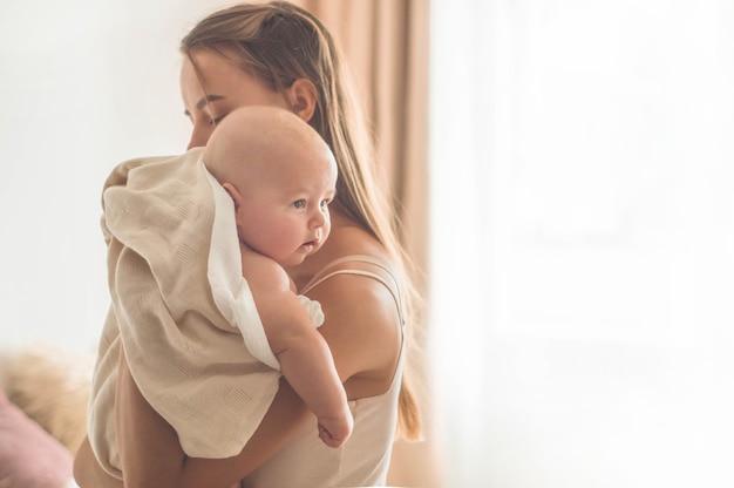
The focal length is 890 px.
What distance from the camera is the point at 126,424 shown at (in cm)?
101

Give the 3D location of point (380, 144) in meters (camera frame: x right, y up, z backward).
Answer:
(0.04, 0.32, -2.88)

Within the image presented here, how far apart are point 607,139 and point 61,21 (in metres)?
1.61

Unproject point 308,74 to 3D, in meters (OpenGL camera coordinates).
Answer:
(-0.08, 0.24, -1.26)

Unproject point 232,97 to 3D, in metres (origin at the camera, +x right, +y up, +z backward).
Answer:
(-0.18, 0.20, -1.22)

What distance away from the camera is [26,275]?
239cm

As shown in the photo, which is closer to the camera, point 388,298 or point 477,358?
point 388,298

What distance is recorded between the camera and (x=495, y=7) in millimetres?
2785

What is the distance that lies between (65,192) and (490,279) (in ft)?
4.30

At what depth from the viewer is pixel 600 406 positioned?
2.66 meters

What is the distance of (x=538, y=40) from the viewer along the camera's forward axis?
275 cm

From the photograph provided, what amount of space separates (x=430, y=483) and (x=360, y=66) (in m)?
1.37

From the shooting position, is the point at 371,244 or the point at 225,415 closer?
the point at 225,415

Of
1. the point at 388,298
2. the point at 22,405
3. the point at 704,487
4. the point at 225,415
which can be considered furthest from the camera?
the point at 704,487

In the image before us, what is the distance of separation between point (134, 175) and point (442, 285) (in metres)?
1.89

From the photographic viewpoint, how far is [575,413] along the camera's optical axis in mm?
2699

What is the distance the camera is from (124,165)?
113 cm

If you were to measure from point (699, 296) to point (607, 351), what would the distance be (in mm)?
309

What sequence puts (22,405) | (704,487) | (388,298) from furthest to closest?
(704,487) > (22,405) > (388,298)

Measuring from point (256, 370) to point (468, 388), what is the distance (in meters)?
1.96

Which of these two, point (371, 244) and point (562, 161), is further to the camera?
point (562, 161)

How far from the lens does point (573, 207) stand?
2725 mm

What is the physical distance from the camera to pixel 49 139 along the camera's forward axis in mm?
2420
